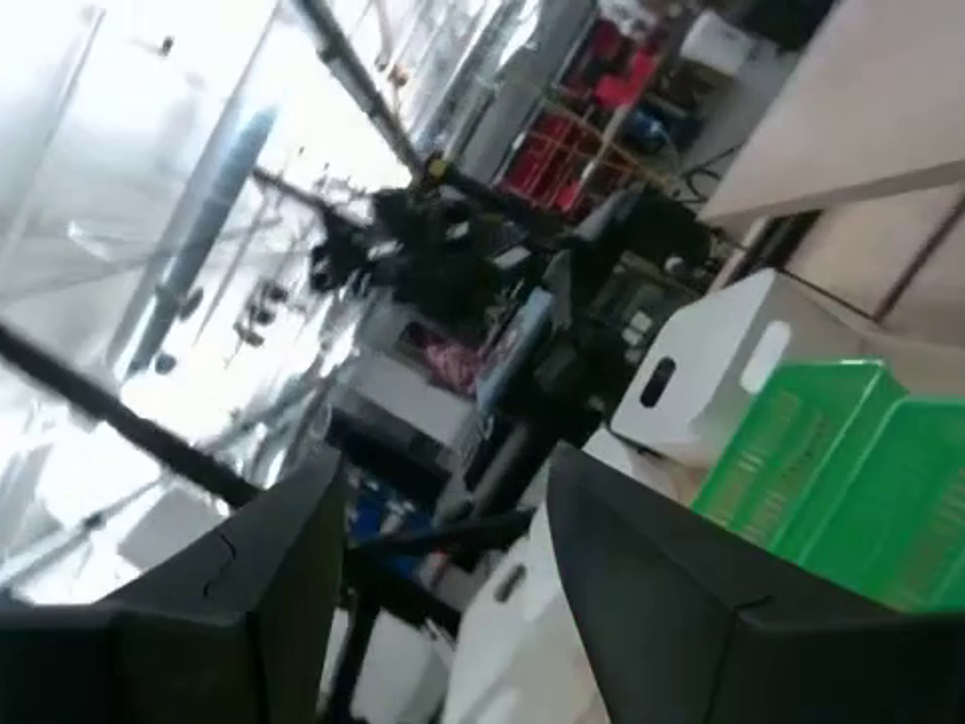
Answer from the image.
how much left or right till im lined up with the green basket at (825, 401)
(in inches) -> right: 11.0
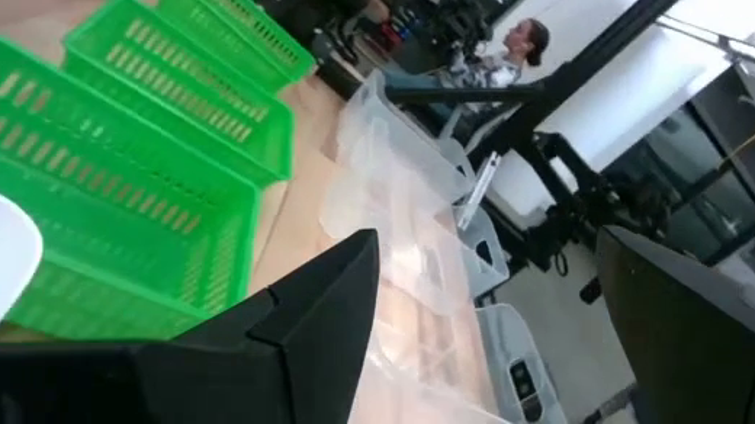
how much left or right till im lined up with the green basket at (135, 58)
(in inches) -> left: 10.0
